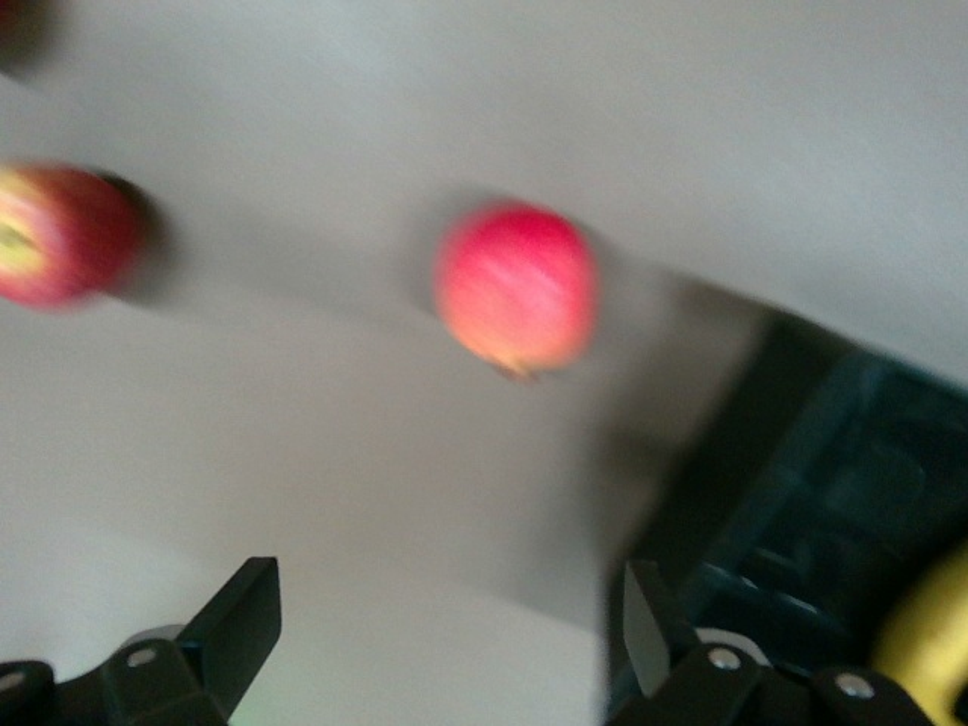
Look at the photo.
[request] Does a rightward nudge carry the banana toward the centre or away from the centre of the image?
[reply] away from the centre
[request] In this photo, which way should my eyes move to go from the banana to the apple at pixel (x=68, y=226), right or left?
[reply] left
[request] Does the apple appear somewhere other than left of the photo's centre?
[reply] no
